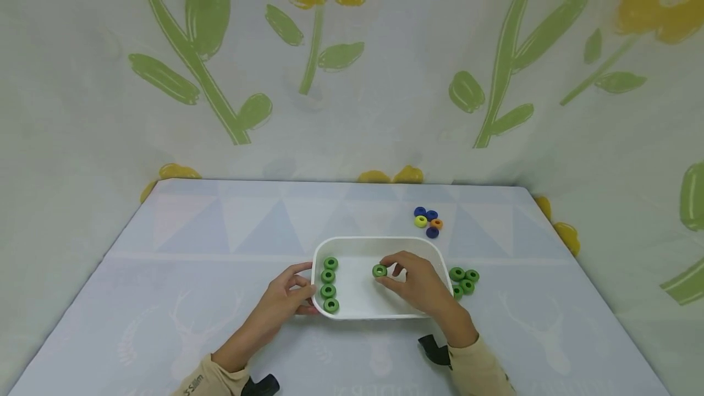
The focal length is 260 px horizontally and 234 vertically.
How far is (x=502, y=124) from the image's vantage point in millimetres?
614

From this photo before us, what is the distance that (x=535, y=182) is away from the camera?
0.70m

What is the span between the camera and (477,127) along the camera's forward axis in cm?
61.4

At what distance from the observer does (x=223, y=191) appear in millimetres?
645

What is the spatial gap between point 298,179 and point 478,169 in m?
0.50

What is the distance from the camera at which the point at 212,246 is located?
537mm

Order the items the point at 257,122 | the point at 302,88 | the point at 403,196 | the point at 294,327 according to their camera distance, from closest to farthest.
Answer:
the point at 294,327
the point at 302,88
the point at 257,122
the point at 403,196

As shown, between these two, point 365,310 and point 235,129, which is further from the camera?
point 235,129

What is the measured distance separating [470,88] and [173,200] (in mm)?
724

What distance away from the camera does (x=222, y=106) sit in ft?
1.76

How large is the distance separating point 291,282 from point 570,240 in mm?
638

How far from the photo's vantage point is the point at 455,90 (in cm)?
53.4

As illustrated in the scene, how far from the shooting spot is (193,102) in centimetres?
52.9

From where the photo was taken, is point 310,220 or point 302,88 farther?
point 310,220

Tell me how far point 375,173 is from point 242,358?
0.52m

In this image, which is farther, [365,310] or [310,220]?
[310,220]

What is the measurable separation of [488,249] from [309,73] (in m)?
0.56

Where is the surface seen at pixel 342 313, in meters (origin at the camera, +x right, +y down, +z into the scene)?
(-0.021, 0.229, 0.458)

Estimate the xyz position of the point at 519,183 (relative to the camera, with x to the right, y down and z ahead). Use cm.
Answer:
(48.5, -4.6, 75.7)

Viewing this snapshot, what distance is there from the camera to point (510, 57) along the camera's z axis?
496 millimetres

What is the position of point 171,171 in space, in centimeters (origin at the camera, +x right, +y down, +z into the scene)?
(-46.3, -7.1, 65.5)

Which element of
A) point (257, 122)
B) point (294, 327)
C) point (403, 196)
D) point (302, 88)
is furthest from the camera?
point (403, 196)

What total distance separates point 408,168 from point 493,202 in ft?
0.81
